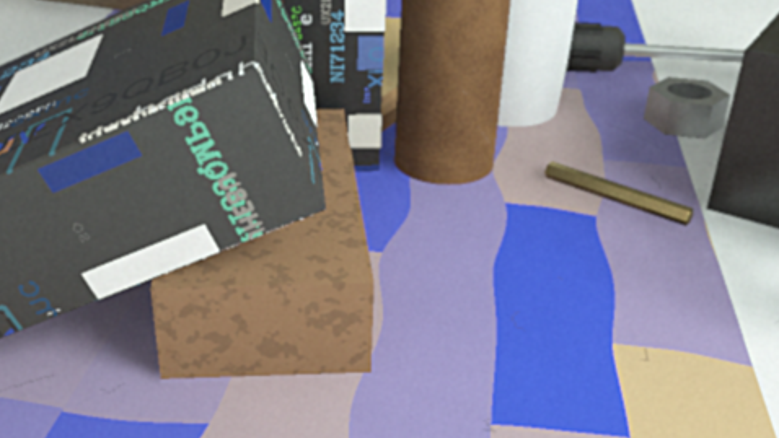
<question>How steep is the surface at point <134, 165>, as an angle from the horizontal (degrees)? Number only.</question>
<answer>90</answer>
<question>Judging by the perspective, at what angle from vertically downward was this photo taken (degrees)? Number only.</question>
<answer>60</answer>
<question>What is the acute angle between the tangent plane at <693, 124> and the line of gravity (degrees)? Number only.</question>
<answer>0</answer>
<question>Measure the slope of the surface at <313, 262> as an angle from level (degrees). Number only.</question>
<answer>0</answer>
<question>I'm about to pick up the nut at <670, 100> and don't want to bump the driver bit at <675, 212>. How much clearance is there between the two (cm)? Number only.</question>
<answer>5.6</answer>
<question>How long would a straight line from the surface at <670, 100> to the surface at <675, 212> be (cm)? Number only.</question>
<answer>7.1</answer>
